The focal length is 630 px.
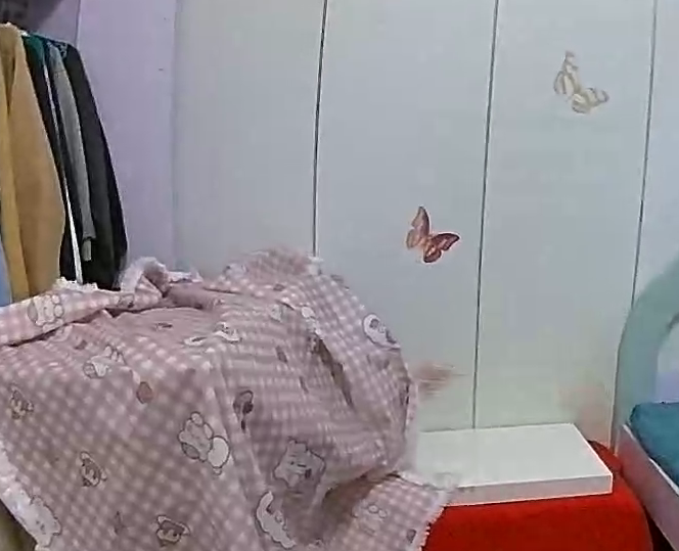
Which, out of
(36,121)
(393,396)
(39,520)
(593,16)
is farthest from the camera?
(593,16)

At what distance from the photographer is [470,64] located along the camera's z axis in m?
1.412

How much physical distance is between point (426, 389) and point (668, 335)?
649 mm

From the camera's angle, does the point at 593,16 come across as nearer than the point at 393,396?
No

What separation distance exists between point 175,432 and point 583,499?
90.3 centimetres

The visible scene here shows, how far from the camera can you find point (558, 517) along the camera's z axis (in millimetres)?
1201

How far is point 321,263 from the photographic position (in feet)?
4.953

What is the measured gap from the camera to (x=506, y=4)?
1.381 m

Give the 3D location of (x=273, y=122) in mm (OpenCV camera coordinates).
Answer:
(-169, -365, 1467)

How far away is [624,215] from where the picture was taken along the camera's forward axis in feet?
4.711

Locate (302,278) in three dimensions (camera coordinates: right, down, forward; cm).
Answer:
(-7.8, 0.5, 130.6)

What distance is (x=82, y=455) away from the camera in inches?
31.53

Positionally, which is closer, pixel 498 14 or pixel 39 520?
pixel 39 520

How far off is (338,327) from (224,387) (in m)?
0.456

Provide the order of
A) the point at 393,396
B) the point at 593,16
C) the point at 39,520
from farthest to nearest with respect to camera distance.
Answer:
1. the point at 593,16
2. the point at 393,396
3. the point at 39,520

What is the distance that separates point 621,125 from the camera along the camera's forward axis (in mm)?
1401

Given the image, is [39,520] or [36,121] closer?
[39,520]

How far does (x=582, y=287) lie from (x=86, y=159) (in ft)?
3.953

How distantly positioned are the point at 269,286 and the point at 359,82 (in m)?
0.544

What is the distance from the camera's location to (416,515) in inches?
48.06

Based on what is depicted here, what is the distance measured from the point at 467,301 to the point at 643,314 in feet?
1.492

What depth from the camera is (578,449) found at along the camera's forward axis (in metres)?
1.369

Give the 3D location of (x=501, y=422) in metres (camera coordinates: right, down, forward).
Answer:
(0.416, 0.379, 1.550)
